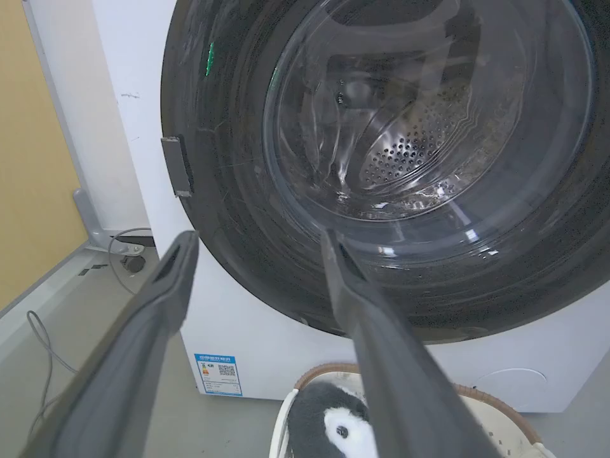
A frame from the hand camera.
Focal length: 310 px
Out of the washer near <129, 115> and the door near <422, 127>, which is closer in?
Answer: The washer.
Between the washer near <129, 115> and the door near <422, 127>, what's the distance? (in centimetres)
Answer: 31.7 cm.
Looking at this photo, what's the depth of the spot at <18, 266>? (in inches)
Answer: 28.0 in.
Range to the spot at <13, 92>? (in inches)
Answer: 26.1 in.
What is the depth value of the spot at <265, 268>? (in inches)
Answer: 14.6 in.
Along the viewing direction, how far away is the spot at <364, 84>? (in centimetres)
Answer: 32.9 cm.
